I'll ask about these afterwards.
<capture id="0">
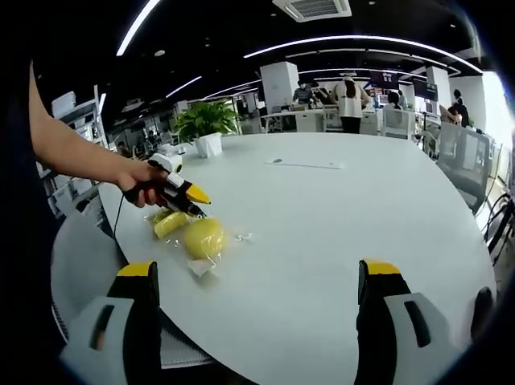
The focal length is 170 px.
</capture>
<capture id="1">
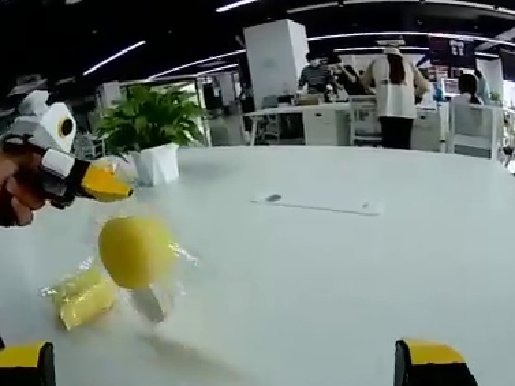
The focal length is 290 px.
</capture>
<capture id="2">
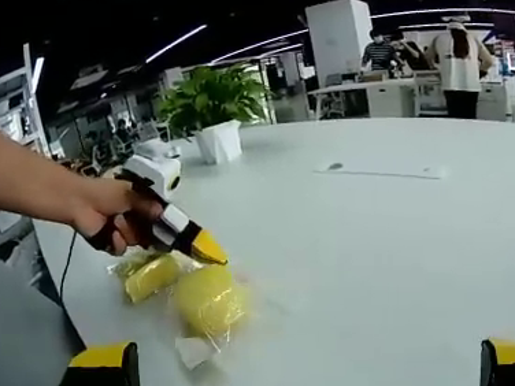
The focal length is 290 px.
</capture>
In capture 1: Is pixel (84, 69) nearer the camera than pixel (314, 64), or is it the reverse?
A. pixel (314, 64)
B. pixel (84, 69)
A
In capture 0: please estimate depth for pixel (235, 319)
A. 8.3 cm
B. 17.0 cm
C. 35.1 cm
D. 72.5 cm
B
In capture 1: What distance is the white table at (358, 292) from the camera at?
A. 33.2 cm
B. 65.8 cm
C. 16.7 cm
A
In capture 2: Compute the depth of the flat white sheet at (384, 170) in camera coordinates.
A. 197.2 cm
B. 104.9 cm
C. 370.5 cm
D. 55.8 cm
D
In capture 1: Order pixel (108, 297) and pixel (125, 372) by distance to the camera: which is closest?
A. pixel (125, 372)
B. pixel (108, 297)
A
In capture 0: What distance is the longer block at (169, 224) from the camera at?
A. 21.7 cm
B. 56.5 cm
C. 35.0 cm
C
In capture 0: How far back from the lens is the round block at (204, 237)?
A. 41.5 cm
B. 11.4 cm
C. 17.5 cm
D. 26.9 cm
D
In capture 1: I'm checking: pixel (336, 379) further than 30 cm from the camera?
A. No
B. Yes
A
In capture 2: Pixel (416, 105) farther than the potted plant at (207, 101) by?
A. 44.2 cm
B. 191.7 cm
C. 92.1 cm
B
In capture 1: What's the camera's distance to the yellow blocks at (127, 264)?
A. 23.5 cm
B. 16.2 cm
A
